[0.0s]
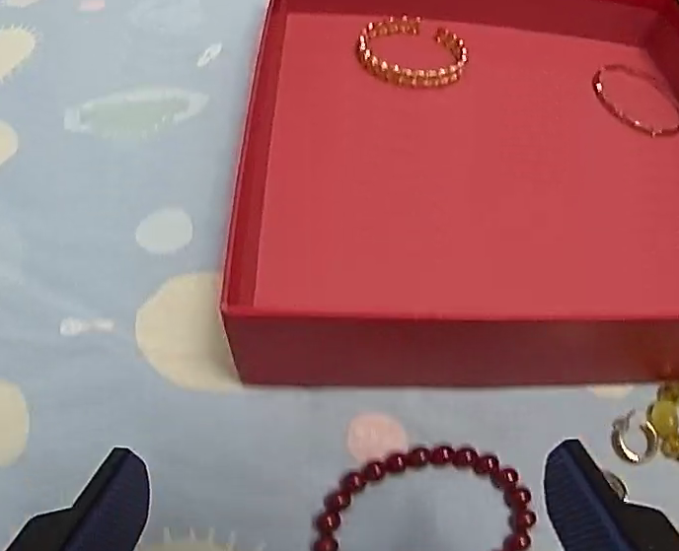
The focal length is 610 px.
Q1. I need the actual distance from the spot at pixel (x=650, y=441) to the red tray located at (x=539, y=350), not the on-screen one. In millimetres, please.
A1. 64

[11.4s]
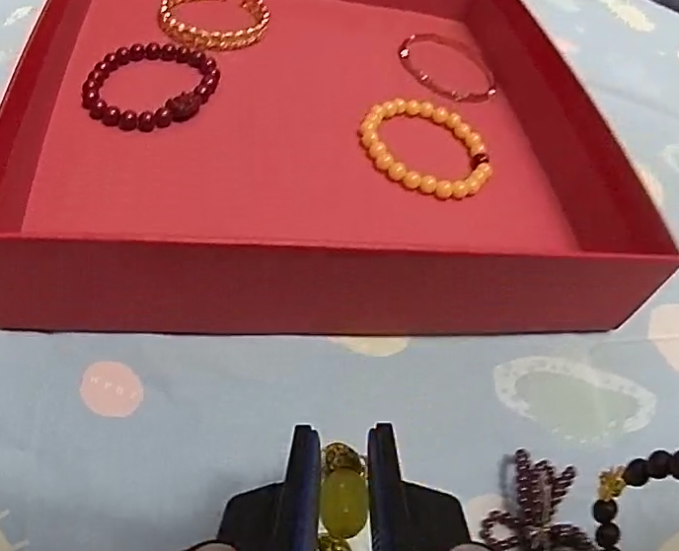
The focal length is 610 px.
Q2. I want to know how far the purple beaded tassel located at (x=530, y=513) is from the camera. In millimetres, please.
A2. 179

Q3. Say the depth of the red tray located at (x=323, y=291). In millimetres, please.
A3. 181

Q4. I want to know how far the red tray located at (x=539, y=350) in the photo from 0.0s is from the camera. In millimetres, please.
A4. 182

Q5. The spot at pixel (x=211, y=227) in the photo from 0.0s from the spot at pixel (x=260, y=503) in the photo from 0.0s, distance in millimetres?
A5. 113

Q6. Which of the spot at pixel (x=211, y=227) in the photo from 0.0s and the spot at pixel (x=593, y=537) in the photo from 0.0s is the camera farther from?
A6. spot at pixel (x=211, y=227) in the photo from 0.0s

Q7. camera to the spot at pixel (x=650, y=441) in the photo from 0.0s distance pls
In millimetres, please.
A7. 195

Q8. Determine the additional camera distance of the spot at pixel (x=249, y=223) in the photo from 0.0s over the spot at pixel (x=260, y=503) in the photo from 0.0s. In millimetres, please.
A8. 29

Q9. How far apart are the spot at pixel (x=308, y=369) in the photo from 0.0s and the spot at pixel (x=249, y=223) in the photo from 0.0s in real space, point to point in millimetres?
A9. 56

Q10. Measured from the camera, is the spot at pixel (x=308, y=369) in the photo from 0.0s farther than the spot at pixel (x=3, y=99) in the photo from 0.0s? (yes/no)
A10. No

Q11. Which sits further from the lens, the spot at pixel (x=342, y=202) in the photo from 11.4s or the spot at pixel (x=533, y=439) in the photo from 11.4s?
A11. spot at pixel (x=342, y=202) in the photo from 11.4s

